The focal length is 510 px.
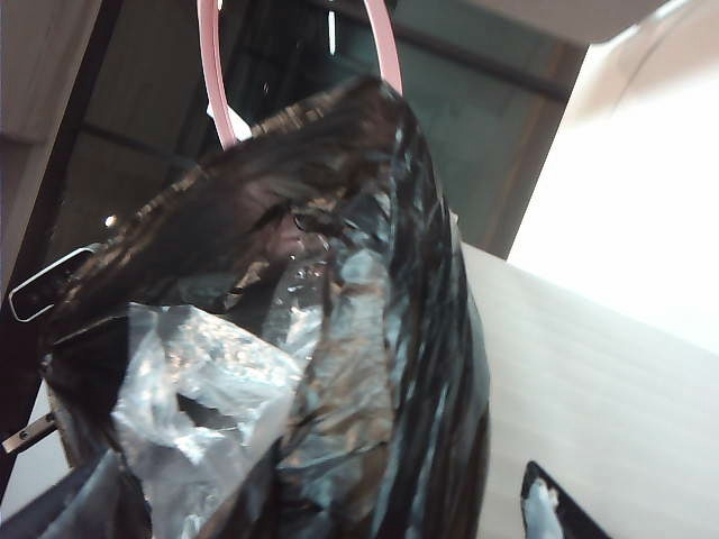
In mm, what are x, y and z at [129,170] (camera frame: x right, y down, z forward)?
(-1373, -569, 2984)

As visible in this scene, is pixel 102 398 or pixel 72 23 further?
pixel 72 23

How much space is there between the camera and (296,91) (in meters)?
3.00

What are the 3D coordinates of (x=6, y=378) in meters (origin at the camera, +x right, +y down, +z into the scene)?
(-2.000, 0.618, 2.845)

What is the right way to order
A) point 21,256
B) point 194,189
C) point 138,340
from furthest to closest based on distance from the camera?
1. point 21,256
2. point 194,189
3. point 138,340

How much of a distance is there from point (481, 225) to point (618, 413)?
289.3 centimetres

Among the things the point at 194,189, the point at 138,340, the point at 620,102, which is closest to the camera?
the point at 138,340

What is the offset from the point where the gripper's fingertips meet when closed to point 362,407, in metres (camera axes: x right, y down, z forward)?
(0.008, -0.003, 0.029)

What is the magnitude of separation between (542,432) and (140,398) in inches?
5.63

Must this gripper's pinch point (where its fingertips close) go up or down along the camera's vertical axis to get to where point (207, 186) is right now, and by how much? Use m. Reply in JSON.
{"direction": "up", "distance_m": 0.076}

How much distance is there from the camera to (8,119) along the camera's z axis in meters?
2.37

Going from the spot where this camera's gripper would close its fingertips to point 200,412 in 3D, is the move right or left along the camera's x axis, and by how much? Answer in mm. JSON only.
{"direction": "left", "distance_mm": 52}

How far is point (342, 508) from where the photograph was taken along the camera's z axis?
118 mm

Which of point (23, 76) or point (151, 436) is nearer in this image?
point (151, 436)

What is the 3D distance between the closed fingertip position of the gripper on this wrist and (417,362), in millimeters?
42

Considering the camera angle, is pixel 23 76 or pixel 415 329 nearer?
pixel 415 329

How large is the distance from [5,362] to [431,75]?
2.86 metres

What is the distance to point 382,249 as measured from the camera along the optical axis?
14.2 centimetres

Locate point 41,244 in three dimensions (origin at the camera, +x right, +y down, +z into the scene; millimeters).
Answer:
(-1816, -132, 2869)

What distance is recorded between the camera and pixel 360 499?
0.387ft

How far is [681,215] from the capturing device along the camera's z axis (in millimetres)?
444

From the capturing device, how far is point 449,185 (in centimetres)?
294.9

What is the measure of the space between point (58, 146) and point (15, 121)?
341mm

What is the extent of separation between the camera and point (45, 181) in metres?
2.72

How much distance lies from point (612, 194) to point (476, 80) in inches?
100.08

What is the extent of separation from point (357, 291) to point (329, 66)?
3.07 meters

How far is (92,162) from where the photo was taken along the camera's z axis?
2937 mm
